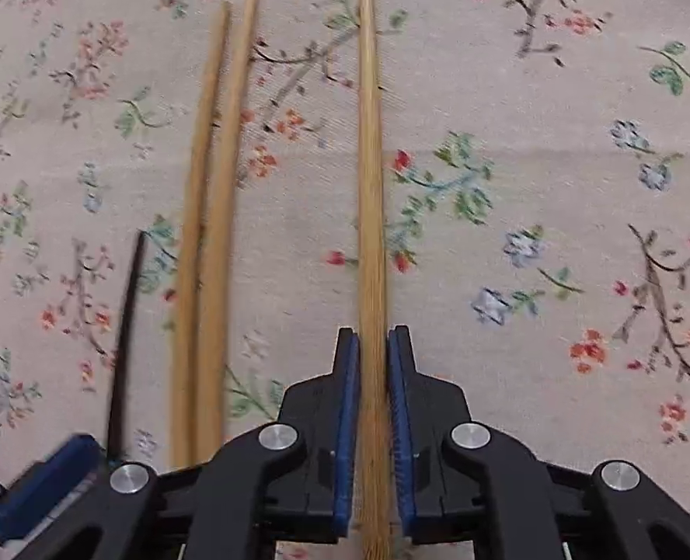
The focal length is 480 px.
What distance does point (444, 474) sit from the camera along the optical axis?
0.247 feet

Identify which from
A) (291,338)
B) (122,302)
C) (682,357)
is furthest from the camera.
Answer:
(122,302)

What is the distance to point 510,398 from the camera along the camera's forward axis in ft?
0.401

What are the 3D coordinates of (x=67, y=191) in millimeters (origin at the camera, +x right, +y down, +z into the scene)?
(-123, -36, 184)

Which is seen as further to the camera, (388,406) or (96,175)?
(96,175)

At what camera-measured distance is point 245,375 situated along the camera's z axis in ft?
0.481

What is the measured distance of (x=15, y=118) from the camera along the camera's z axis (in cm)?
20.8

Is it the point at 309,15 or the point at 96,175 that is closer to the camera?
the point at 309,15

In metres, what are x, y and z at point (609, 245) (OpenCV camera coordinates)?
(0.073, -0.008, 0.118)

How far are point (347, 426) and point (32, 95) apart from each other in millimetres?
241

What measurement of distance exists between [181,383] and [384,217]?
8.6 cm

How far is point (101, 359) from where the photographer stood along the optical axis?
16.8 cm

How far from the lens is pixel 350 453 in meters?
0.081

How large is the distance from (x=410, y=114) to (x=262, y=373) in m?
0.092

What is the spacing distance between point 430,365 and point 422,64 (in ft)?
0.303

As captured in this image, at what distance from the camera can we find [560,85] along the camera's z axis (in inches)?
4.97

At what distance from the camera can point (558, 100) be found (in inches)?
4.96

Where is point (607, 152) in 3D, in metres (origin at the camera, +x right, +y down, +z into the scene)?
(0.076, -0.035, 0.120)

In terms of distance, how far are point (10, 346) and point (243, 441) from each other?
0.179m

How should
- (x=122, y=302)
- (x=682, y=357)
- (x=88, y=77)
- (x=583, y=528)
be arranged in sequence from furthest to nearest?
(x=88, y=77)
(x=122, y=302)
(x=682, y=357)
(x=583, y=528)

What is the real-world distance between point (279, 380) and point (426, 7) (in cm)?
13.1

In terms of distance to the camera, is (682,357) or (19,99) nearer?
(682,357)

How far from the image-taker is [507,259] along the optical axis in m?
0.126
